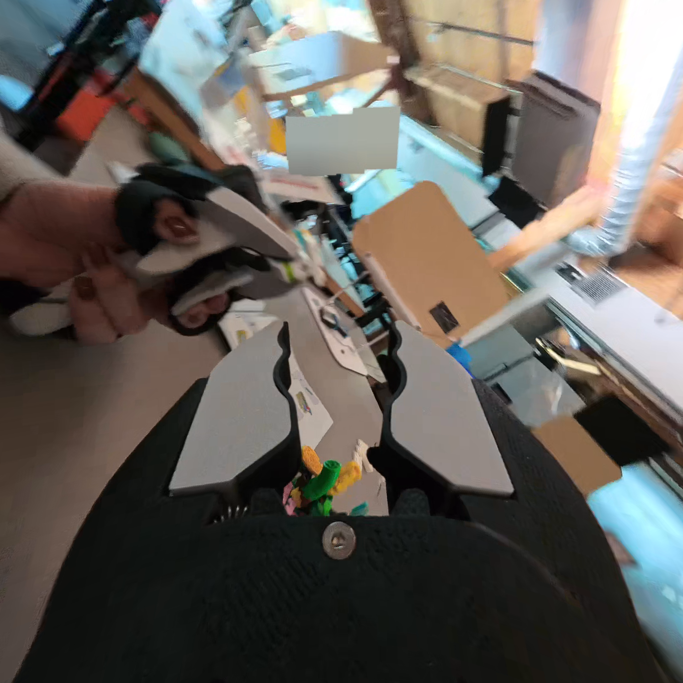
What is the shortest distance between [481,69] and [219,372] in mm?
5726

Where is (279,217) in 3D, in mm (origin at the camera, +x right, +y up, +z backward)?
(-148, 296, -686)

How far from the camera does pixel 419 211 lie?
2.067 feet

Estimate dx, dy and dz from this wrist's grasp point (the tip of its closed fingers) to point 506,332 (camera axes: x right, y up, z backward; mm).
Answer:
(2268, 117, -3796)

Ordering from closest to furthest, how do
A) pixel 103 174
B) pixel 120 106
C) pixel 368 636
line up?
1. pixel 368 636
2. pixel 103 174
3. pixel 120 106

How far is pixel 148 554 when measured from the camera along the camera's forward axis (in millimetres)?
51

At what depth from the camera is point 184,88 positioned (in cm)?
49.7

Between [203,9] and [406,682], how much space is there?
3248mm

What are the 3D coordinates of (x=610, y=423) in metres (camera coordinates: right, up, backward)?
(1.225, -0.373, -1.304)

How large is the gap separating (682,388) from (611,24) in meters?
3.144

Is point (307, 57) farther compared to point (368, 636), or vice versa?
point (307, 57)

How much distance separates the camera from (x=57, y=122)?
1.273m

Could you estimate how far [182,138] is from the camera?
47.1cm

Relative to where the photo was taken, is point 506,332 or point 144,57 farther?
point 506,332

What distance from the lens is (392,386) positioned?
0.105 meters

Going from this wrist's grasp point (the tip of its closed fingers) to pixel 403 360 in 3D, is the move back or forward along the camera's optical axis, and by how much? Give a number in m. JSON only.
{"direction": "back", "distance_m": 0.044}

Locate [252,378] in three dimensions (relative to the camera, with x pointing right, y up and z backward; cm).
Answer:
(-2.8, -1.2, -9.2)

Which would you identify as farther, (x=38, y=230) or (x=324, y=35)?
(x=324, y=35)

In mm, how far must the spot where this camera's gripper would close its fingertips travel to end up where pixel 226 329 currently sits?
198

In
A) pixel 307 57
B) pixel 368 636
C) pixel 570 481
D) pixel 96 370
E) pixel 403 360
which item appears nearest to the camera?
pixel 368 636

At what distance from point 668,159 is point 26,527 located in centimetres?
410.6

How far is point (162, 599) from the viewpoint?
0.043 metres

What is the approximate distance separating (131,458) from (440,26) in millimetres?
6218

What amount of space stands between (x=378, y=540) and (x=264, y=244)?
0.131m

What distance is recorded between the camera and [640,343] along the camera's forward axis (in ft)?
10.189

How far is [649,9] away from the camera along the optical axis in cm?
163.0

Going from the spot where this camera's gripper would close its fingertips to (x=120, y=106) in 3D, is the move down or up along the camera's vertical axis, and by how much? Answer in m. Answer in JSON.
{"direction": "up", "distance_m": 0.335}
